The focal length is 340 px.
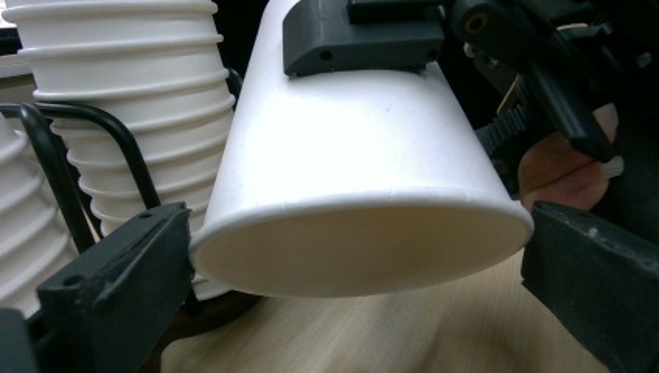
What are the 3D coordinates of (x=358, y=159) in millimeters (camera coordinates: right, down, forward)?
(5, -5, 62)

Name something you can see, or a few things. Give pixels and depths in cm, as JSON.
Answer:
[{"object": "cup", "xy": [350, 156], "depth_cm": 6.2}]

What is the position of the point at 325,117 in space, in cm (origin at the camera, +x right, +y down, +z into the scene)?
(-0.1, -1.4, 6.9)

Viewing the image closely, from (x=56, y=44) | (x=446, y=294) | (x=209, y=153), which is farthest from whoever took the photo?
(x=446, y=294)

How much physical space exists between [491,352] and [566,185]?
105 mm

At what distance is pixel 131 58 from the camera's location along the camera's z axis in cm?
13.2

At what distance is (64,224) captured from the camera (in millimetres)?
129

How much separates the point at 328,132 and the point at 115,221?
0.454 ft

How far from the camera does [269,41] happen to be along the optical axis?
97 mm

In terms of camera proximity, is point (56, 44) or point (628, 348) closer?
point (628, 348)

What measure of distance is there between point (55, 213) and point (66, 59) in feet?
0.193

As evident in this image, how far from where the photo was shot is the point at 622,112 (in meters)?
0.104

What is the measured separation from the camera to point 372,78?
7.6 centimetres

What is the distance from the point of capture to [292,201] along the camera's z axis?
5.9 centimetres

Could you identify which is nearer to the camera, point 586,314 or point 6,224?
point 586,314

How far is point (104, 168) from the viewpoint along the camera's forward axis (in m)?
0.144

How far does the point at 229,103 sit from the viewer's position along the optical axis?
0.171 metres

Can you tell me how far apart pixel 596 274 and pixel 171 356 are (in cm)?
18.9
